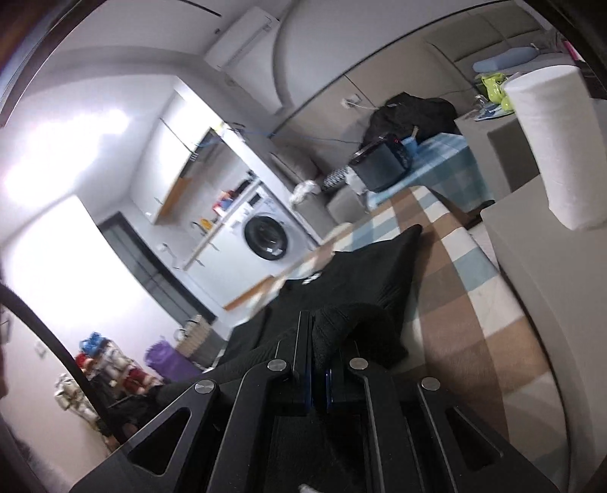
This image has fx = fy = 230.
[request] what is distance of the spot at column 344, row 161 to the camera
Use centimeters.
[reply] 225.6 cm, roughly.
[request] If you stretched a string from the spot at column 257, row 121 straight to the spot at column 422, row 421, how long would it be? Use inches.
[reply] I'd say 112.6 in.
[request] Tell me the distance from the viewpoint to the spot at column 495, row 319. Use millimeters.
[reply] The depth is 171 mm.
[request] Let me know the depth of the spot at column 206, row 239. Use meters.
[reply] Its depth is about 2.834 m.
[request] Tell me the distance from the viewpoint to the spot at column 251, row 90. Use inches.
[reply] Close to 80.7 in.
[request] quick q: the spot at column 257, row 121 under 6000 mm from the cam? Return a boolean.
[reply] True
